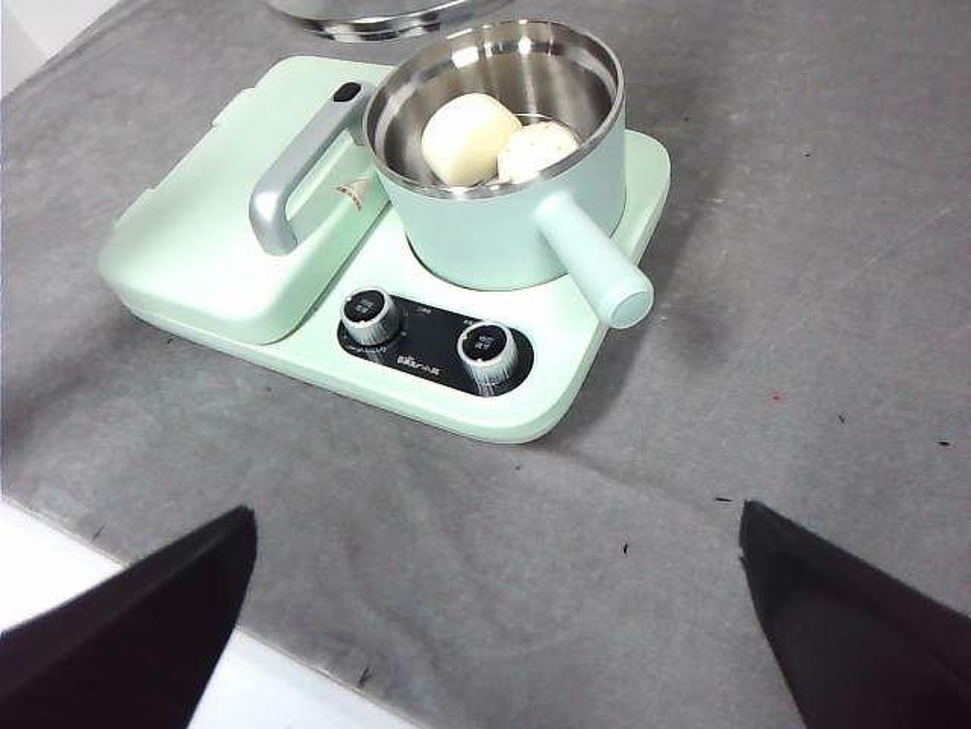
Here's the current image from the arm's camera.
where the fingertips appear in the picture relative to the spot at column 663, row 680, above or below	above
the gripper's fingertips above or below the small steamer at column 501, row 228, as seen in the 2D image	below
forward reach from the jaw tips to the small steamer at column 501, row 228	29 cm
